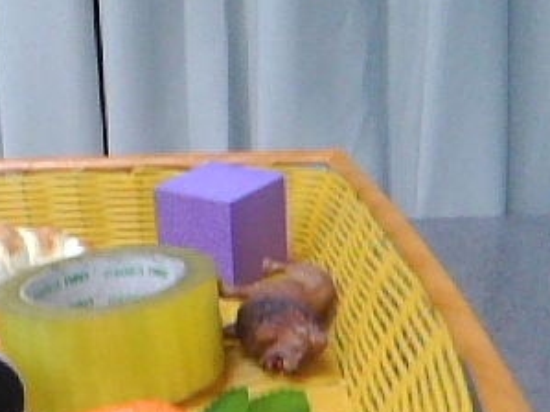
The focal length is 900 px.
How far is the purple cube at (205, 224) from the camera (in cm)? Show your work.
Real span ≈ 8.0 cm
Endpoints: (159, 227), (285, 219)
Span in pixels = √((285 - 159)² + (227 - 219)²) = 126 px
Depth = focal length · real span / span in pixels = 900 · 8.0 / 126 = 57.1 cm
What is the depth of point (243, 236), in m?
0.542
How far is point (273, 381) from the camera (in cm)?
44.2
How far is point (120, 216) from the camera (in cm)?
62.0
